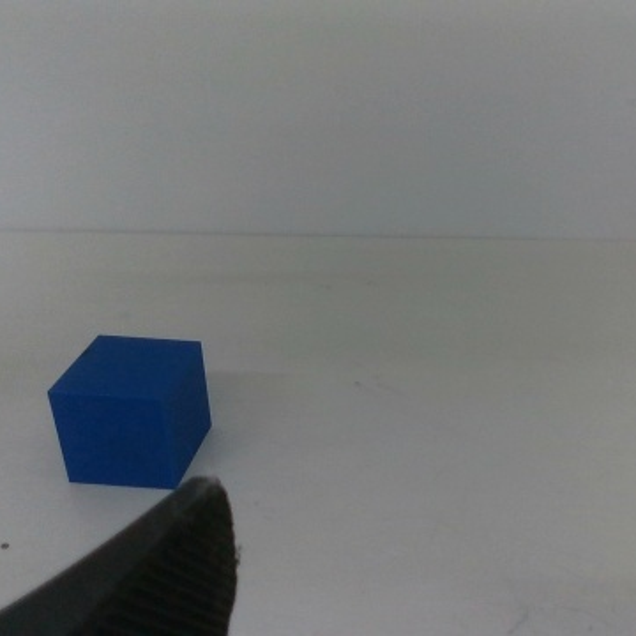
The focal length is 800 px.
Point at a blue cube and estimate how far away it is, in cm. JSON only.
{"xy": [131, 410], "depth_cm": 35.1}
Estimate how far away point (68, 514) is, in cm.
35.2
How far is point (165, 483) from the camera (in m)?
0.369
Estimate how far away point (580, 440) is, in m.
0.410
